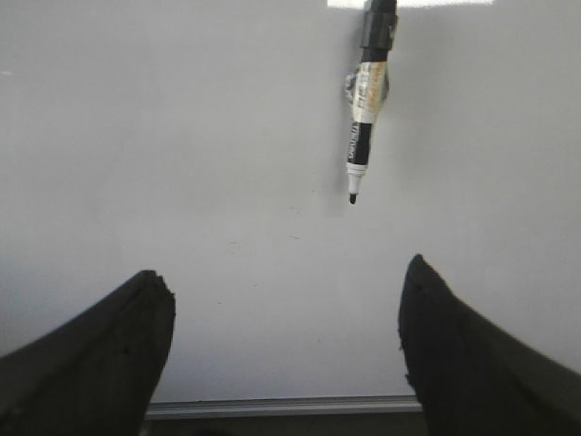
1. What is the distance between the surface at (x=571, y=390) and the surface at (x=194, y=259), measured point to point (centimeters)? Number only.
32.4
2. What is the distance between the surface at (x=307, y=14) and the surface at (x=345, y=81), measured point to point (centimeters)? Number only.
5.0
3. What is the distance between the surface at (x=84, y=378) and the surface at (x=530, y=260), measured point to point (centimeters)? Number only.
36.6
